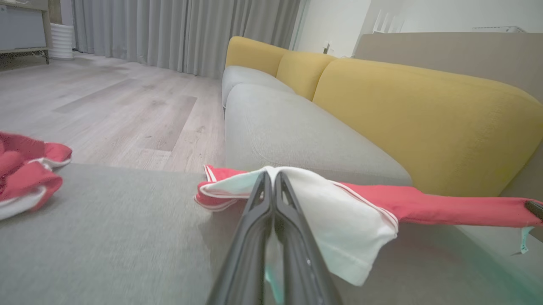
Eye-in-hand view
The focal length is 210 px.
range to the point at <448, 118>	629 millimeters.
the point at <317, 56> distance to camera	1638 millimeters.
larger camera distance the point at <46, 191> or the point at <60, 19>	The point at <60, 19>.
